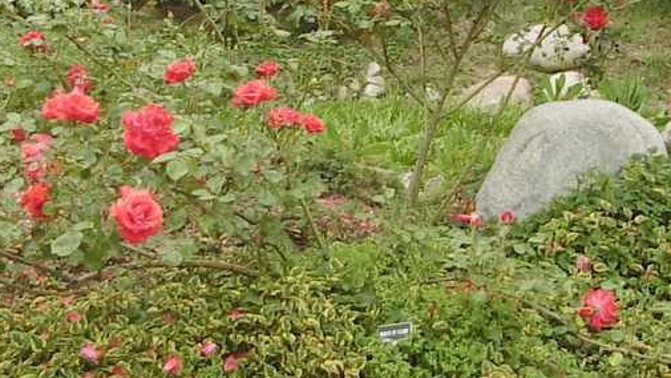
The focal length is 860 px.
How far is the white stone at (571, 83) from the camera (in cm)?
455.9
